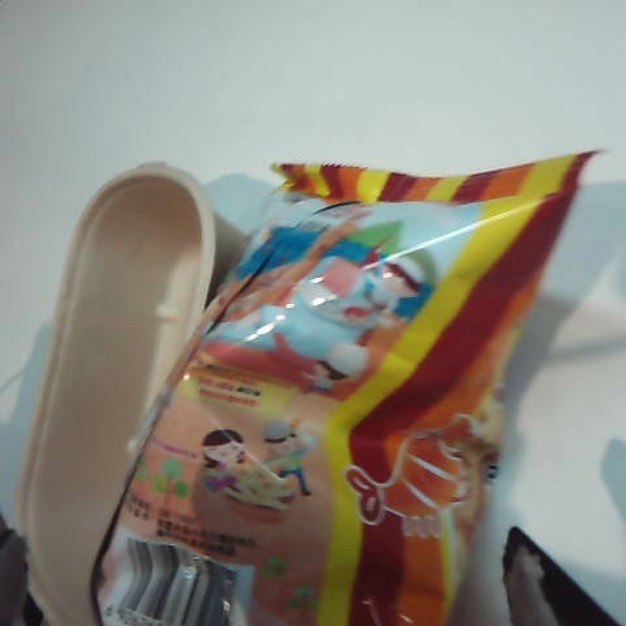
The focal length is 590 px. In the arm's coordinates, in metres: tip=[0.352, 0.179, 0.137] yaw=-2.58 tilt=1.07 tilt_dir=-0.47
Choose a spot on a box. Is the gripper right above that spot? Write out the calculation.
Box: at (111, 393)
Going straight down, the gripper lands at: (462, 533)
Gap right in the picture ≈ -0.193 m
Gap up in the picture ≈ 0.053 m
Picture right, in the arm's axes = (cos(yaw), sin(yaw)) = (cos(-2.58), sin(-2.58)) = (-0.846, -0.533)
Picture up, in the arm's axes = (-sin(yaw), cos(yaw)) = (0.533, -0.846)
Move = gap right * picture right + gap up * picture up = -0.193 * (-0.846, -0.533) + 0.053 * (0.533, -0.846) = (0.192, 0.058) m
New position = tip + move = (0.352, 0.179) + (0.192, 0.058) = (0.544, 0.237) m
Distance to move = sqrt(0.192^2 + 0.058^2) = 0.201 m
Lined up (within 0.02 m)? 0.201 >= 0.02, so no
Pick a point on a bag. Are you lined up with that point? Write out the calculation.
Bag: at (378, 417)
Going straight down, the gripper lands at: (462, 533)
Gap right in the picture ≈ -0.004 m
Gap up in the picture ≈ 0.024 m
Picture right, in the arm's axes = (cos(yaw), sin(yaw)) = (cos(-2.58), sin(-2.58)) = (-0.846, -0.533)
Picture up, in the arm's axes = (-sin(yaw), cos(yaw)) = (0.533, -0.846)
Move = gap right * picture right + gap up * picture up = -0.004 * (-0.846, -0.533) + 0.024 * (0.533, -0.846) = (0.016, -0.018) m
New position = tip + move = (0.352, 0.179) + (0.016, -0.018) = (0.368, 0.161) m
Distance to move = sqrt(0.016^2 + (-0.018)^2) = 0.024 m
Lined up (within 0.02 m)? 0.024 >= 0.02, so no
